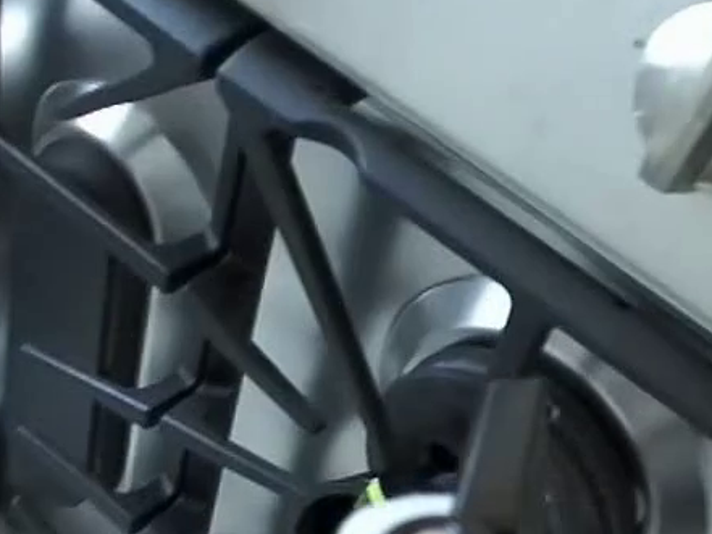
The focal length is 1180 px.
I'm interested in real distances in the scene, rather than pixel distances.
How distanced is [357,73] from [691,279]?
4.81 inches

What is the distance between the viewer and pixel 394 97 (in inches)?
14.42

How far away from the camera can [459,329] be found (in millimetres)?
458

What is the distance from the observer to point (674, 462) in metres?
0.421

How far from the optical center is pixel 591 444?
41.7 cm

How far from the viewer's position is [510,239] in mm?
353

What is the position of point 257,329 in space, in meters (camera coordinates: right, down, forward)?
(-0.036, 0.024, 0.478)

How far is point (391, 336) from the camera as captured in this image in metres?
0.476

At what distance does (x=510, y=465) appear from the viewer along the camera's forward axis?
0.132 metres

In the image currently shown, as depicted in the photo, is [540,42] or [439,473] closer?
[540,42]

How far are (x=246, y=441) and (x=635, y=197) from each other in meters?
0.244

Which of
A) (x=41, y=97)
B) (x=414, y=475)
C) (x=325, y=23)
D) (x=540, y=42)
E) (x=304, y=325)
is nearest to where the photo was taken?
(x=540, y=42)

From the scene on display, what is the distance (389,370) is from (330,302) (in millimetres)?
80

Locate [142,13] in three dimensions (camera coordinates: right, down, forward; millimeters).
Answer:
(-65, -81, 408)

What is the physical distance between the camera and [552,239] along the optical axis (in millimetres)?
351

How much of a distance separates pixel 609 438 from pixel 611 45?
6.39 inches

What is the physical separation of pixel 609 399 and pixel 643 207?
12.0cm

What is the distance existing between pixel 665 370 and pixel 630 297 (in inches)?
1.01

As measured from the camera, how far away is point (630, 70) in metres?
0.319

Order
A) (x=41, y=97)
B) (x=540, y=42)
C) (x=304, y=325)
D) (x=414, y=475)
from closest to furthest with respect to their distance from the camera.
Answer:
1. (x=540, y=42)
2. (x=414, y=475)
3. (x=304, y=325)
4. (x=41, y=97)

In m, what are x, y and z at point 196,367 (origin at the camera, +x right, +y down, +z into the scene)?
(-0.062, 0.041, 0.509)

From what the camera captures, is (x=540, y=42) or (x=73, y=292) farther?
(x=73, y=292)
